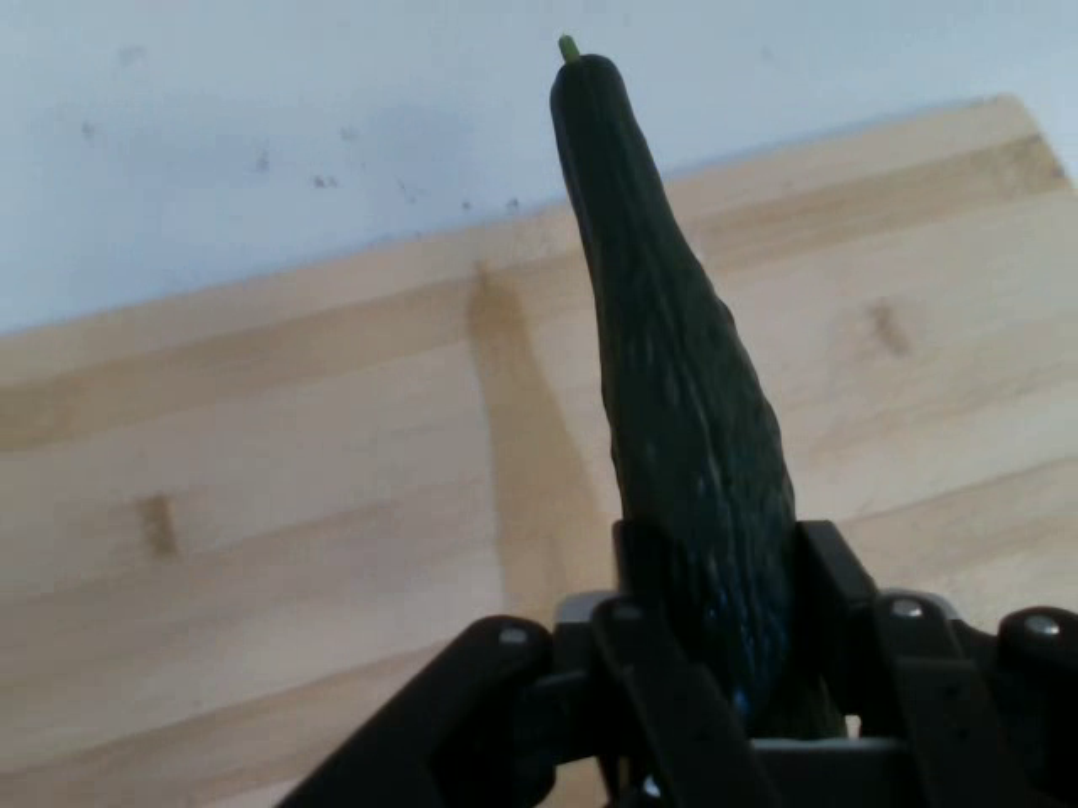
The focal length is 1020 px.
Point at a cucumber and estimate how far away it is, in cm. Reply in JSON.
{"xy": [694, 425], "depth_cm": 17.4}
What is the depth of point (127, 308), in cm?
34.7
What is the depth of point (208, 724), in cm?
29.3
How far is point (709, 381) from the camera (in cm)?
17.8
